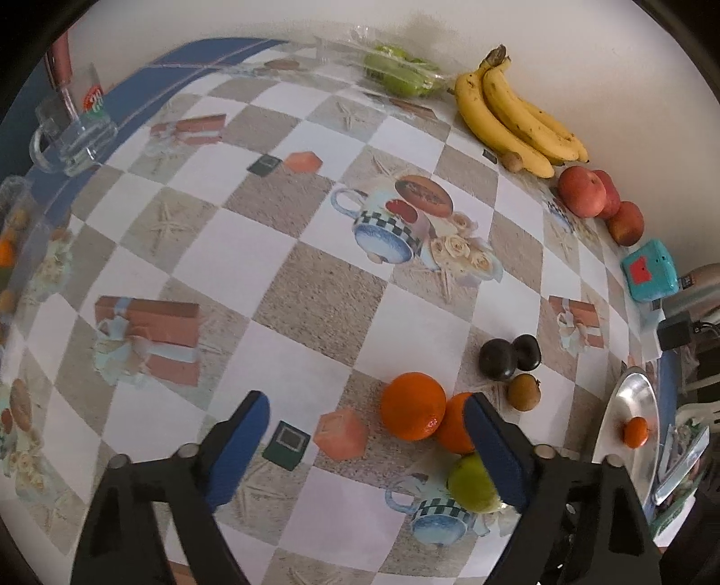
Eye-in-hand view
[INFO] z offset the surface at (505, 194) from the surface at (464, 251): 1.4 inches
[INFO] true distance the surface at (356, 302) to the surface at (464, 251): 3.9 inches
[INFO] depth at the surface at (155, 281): 5.6 inches
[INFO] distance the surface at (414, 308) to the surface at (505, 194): 6.9 inches
